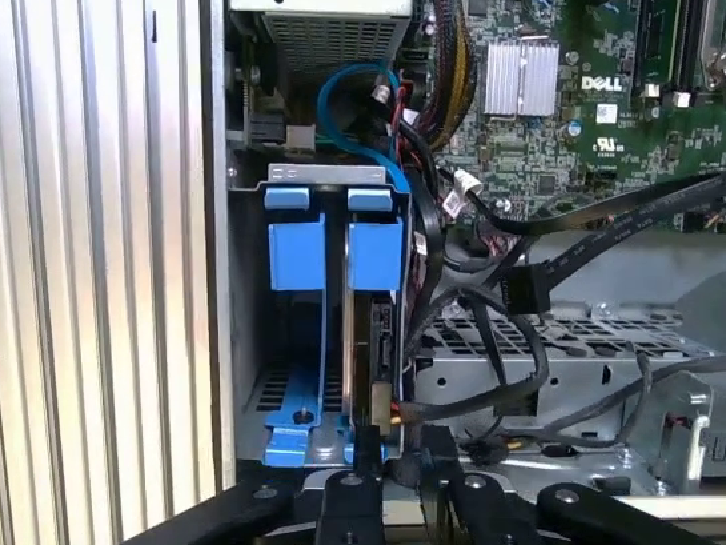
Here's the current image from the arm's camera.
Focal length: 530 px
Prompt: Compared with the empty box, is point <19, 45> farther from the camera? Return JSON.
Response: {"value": null}

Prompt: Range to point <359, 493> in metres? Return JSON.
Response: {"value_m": 0.111}

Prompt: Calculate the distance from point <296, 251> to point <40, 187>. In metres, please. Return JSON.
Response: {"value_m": 0.234}

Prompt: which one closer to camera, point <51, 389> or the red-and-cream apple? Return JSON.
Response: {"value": null}

